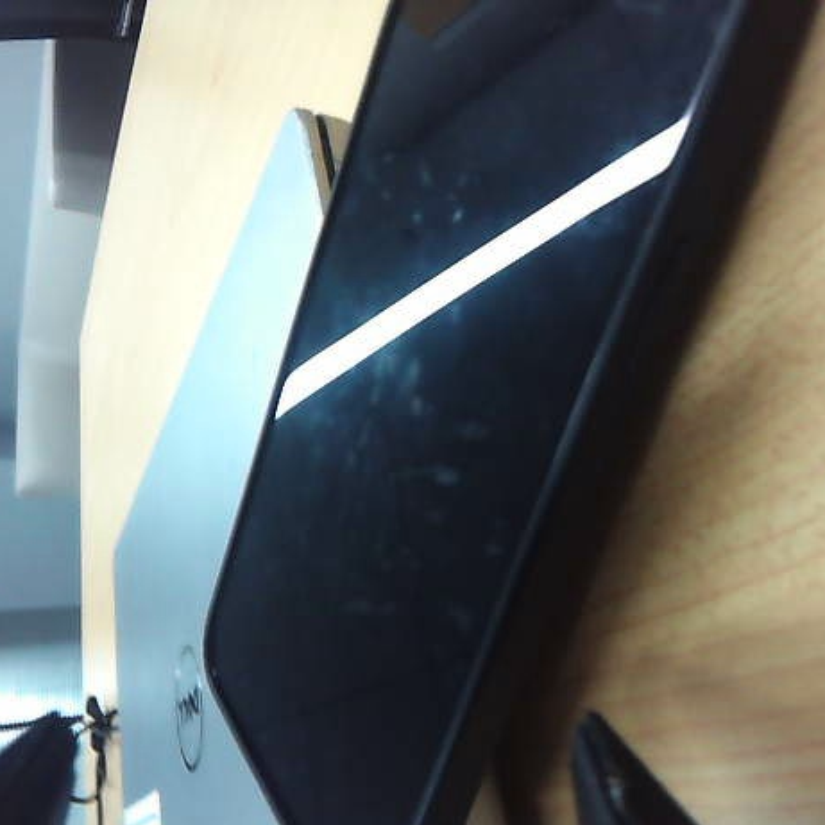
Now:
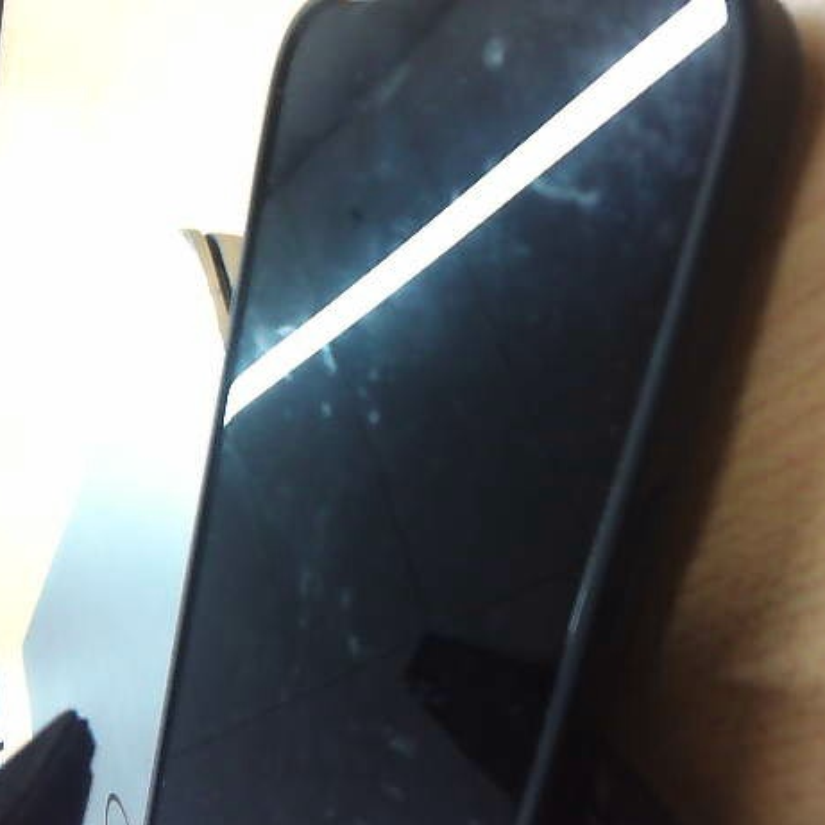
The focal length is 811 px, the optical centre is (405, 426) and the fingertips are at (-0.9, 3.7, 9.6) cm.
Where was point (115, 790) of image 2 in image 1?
[184, 639]
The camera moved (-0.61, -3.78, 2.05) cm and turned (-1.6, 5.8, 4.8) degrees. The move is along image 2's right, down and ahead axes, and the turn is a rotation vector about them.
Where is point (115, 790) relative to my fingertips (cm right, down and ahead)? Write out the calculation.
Same point in image 1: (184, 639)
Lens distortion: small
Corrected for the turn = (184, 639) rotated by (1.6, -5.8, -4.8) degrees = (114, 643)
Parallax in y = 643 - 790 = -147 px
Pixels from centre = 643 - 426 = 217 px
Depth = (focal length * move down - pixels from centre * move ahead) / parallax = (811 * (-3.78) - 217 * 2.05) / (-147) = (-3065.58 - 444.85) / (-147) = -3510.43 / (-147) = 23.9 cm
Right of the camera = (x - centre x) * depth / focal length = (115 - 405) * 23.9 / 811 = -8.5 cm
Down from the camera = (y - centre y) * depth / focal length = (790 - 426) * 23.9 / 811 = 10.7 cm
From the fingertips = (right, down, depth) - fingertips = (-8.5, 10.7, 23.9) - (-0.9, 3.7, 9.6) = (-7.6, 7.0, 14.3) cm
Between the fingers? no
